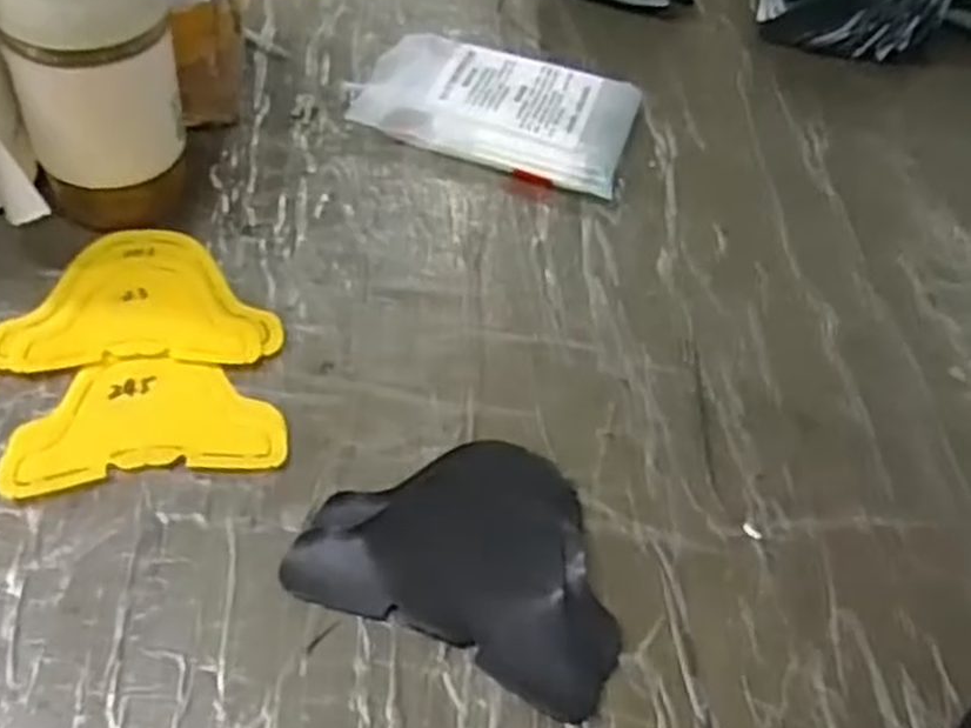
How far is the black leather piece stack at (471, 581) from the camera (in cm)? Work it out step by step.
Edges: (309, 520), (617, 664)
Physical size ≈ 15.5 cm
Size in the image = √((617 − 309)² + (664 − 520)²) = 340 px
Focal length ≈ 930 px
Distance from the camera = focal length × physical size / size in the image = 930 × 15.5 / 340 = 42.4 cm
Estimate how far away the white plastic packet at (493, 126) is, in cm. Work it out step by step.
Edges: (372, 71), (627, 143)
Physical size ≈ 17.6 cm
Size in the image = √((627 − 372)² + (143 − 71)²) = 265 px
Distance from the camera = focal length × physical size / size in the image = 930 × 17.6 / 265 = 61.8 cm
